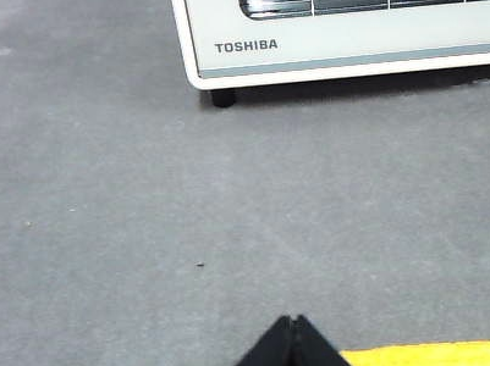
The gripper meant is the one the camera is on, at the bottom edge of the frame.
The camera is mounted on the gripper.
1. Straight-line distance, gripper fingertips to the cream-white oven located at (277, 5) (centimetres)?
29.7
